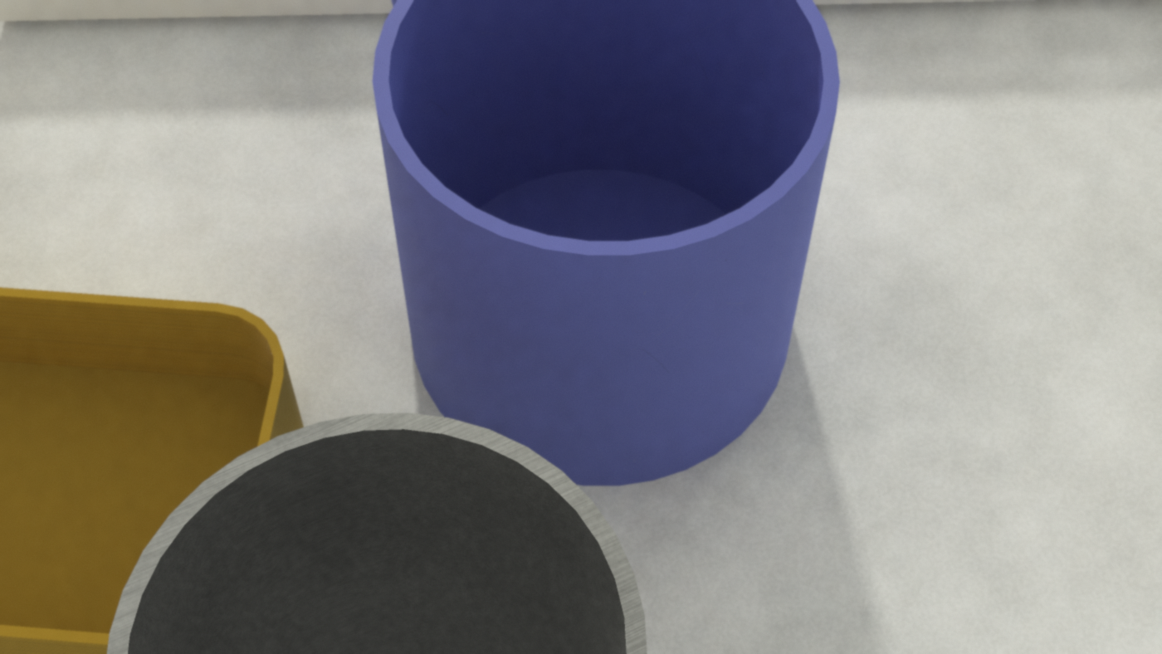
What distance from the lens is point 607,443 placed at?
33.6 centimetres

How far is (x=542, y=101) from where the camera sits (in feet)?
1.22

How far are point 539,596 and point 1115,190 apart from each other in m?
0.20

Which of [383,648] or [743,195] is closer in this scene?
[383,648]

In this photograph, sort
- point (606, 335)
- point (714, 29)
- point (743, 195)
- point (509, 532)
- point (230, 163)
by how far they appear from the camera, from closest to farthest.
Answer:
point (509, 532) → point (606, 335) → point (714, 29) → point (743, 195) → point (230, 163)

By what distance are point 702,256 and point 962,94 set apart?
15.3 cm

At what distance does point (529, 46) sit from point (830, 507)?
0.387 ft

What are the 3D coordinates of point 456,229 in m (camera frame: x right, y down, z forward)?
(-0.022, -0.017, 0.290)

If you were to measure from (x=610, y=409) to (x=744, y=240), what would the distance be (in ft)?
0.17

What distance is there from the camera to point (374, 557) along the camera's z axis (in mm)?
284

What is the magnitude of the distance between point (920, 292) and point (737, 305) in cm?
8.8

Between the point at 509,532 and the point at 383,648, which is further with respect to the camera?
the point at 383,648

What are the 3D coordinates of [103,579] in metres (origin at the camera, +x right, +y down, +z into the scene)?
(-0.098, 0.052, 0.336)

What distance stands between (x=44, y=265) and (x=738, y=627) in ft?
0.59

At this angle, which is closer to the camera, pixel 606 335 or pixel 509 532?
pixel 509 532

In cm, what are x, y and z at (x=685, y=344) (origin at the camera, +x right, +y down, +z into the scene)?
(2.0, 0.3, 31.0)

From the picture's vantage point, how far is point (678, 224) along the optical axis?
1.264 feet

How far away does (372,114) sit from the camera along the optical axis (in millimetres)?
409

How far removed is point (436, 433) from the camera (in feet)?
0.84

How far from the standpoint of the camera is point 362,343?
0.37 m

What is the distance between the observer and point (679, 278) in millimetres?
290

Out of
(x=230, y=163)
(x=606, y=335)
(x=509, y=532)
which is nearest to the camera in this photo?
(x=509, y=532)

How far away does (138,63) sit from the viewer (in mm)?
418
